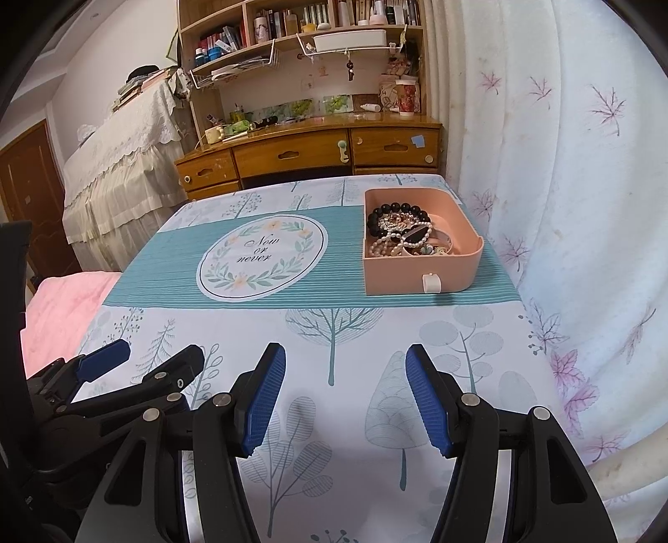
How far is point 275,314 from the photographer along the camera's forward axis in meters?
0.265

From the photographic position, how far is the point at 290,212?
0.436 metres

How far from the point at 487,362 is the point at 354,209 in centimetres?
31.7

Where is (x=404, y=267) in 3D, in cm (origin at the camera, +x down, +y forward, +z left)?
(-2.0, 24.1, -5.8)

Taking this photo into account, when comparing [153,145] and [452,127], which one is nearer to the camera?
[452,127]

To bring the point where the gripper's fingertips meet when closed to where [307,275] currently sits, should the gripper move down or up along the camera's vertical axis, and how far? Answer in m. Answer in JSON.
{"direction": "up", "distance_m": 0.052}

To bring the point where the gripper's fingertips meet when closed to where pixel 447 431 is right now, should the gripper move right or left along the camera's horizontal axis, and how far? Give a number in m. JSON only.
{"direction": "right", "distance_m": 0.030}

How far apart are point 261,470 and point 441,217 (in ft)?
1.296

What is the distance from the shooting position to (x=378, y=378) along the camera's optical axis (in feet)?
0.664

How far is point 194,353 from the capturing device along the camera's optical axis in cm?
13.5

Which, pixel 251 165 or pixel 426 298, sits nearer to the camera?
pixel 426 298

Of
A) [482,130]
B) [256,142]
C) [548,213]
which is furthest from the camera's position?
[256,142]

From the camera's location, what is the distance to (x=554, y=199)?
25.5 centimetres

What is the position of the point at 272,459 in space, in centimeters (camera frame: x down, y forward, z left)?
(13.1, 15.8, 5.5)

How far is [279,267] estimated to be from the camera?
0.322m

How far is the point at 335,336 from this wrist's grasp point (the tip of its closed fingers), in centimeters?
11.0

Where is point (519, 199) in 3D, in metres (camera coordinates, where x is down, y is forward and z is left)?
(-0.179, 0.409, -0.356)

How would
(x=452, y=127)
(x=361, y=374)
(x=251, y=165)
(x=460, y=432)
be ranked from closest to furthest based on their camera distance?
(x=460, y=432), (x=361, y=374), (x=452, y=127), (x=251, y=165)

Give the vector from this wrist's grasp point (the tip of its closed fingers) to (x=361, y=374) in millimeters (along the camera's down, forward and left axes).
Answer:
(37, 77, -13)

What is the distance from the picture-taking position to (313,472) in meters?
0.150

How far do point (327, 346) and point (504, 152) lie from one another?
49.9 centimetres

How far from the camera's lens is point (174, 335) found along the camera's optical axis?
0.256 m

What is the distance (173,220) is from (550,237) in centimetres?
77.3

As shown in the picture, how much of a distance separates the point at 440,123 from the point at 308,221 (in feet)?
2.436

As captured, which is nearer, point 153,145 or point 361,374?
point 361,374

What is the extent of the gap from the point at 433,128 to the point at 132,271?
1020 millimetres

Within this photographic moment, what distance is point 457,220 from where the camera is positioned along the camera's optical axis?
12.24 inches
